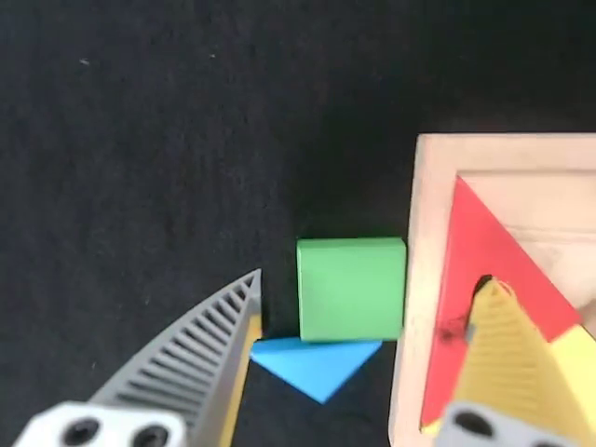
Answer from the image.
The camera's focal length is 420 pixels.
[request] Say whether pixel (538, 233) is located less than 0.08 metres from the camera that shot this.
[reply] no
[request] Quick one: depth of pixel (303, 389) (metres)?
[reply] 0.150
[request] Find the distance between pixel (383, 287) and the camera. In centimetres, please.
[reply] 13.7
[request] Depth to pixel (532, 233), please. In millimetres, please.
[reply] 135
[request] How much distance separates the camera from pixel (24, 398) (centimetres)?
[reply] 16.1
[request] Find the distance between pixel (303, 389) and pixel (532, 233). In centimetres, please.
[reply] 9.2
